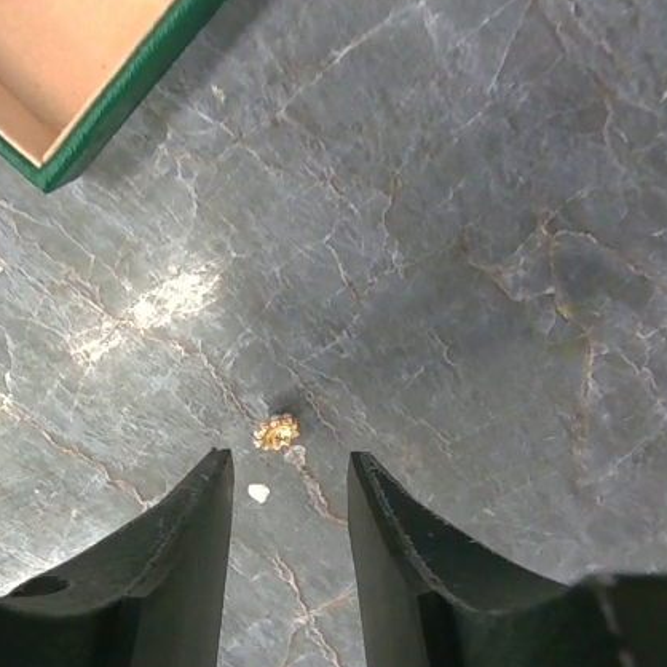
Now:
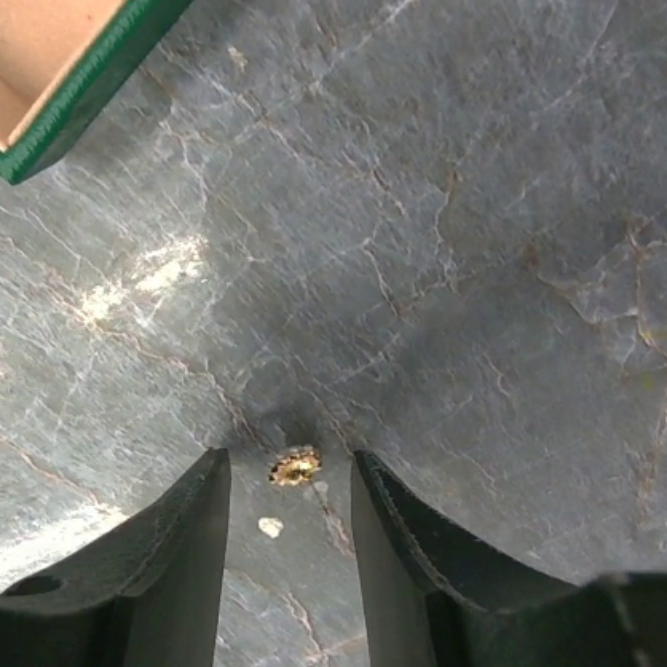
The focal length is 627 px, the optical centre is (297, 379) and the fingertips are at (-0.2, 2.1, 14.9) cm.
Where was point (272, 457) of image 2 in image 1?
[257, 427]
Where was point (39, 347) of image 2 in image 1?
[59, 335]
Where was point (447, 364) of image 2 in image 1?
[401, 340]
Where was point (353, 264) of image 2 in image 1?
[317, 256]
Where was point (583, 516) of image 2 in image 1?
[528, 473]
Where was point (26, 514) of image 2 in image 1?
[45, 488]
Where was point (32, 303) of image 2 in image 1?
[54, 297]
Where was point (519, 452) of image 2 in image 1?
[468, 416]
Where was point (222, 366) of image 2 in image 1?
[213, 347]
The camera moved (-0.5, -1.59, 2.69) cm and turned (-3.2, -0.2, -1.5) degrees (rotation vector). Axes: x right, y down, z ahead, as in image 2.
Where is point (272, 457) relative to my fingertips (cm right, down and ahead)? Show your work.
Match in image 1: (257, 427)
Lens distortion: small
Corrected for the turn = (257, 427) rotated by (3.2, 0.2, 1.5) degrees = (259, 391)
Disparity in y = 391 - 457 = -66 px
Pixels from centre = 391 - 379 = 12 px
Depth = (focal length × move down - pixels from centre × move ahead) / disparity = (627 × (-1.59) - 12 × 2.69) / (-66) = (-996.93 - 32.28) / (-66) = -1029.21 / (-66) = 15.6 cm
Right of the camera = (x - centre x) × depth / focal length = (272 - 297) × 15.6 / 627 = -0.6 cm
Down from the camera = (y - centre y) × depth / focal length = (457 - 379) × 15.6 / 627 = 1.9 cm
From the fingertips = (right, down, depth) - fingertips = (-0.6, 1.9, 15.6) - (-0.2, 2.1, 14.9) = (-0.4, -0.2, 0.7) cm
If I closed now, would that point be between the fingertips? maybe
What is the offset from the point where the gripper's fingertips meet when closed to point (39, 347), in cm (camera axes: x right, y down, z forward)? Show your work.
Match in image 1: (59, 335)
Lens distortion: small
Corrected for the turn = (59, 335) rotated by (3.2, 0.2, 1.5) degrees = (62, 293)
Disparity in y = 293 - 347 = -54 px
Pixels from centre = 293 - 379 = -86 px
Depth = (focal length × move down - pixels from centre × move ahead) / disparity = (627 × (-1.59) - (-86) × 2.69) / (-54) = (-996.93 - (-231.34)) / (-54) = -765.59 / (-54) = 14.2 cm
Right of the camera = (x - centre x) × depth / focal length = (39 - 297) × 14.2 / 627 = -5.8 cm
Down from the camera = (y - centre y) × depth / focal length = (347 - 379) × 14.2 / 627 = -0.7 cm
From the fingertips = (right, down, depth) - fingertips = (-5.8, -0.7, 14.2) - (-0.2, 2.1, 14.9) = (-5.6, -2.8, -0.7) cm
If I closed now, would that point be between the fingertips? no
